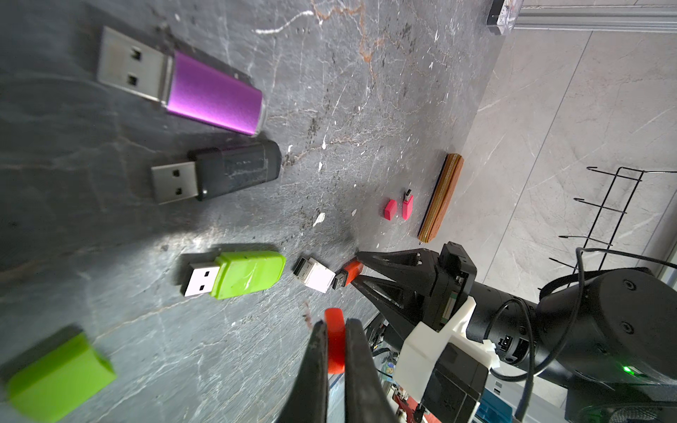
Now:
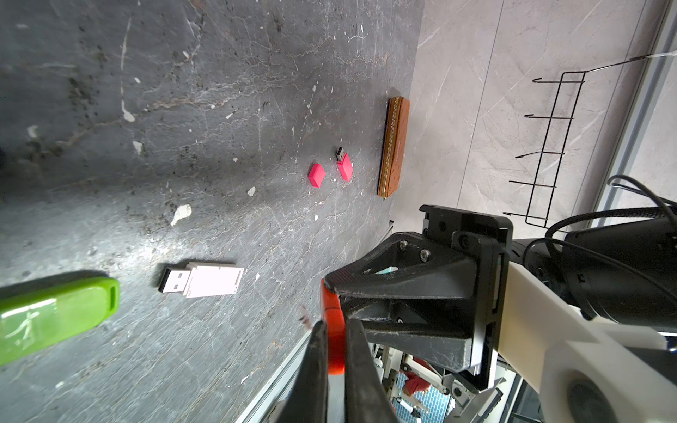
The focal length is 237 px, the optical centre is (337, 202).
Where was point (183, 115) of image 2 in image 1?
[344, 149]
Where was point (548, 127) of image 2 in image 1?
[598, 215]
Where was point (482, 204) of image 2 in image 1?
[516, 274]
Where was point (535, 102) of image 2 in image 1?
[587, 187]
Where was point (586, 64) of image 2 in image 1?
[645, 164]
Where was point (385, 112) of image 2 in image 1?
[442, 165]
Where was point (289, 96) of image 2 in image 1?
[394, 143]
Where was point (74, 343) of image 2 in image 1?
[249, 295]
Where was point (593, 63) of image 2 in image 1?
[652, 165]
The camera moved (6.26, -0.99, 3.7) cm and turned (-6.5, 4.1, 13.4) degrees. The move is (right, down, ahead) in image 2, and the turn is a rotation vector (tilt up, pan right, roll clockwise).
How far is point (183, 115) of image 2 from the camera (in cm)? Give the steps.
Match in image 1: (344, 149)
Lens distortion: small
Corrected for the turn = (344, 149) rotated by (6.5, -4.1, -13.4) degrees = (311, 122)
Disparity in x = 311 - 183 = 128 px
Pixels from centre = 311 - 337 = -26 px
Depth = (focal length · move right - pixels from centre · move ahead) / disparity = (237 · 6.26 - (-26) · 3.7) / 128 = (1483.62 - (-96.2)) / 128 = 1579.82 / 128 = 12.3 cm
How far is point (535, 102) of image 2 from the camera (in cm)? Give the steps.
Match in image 1: (587, 187)
Lens distortion: small
Corrected for the turn = (587, 187) rotated by (6.5, -4.1, -13.4) degrees = (547, 108)
Disparity in x = 547 - 535 = 12 px
Pixels from centre = 547 - 337 = 210 px
Depth = (focal length · move right - pixels from centre · move ahead) / disparity = (237 · 6.26 - 210 · 3.7) / 12 = (1483.62 - 777) / 12 = 706.62 / 12 = 58.9 cm
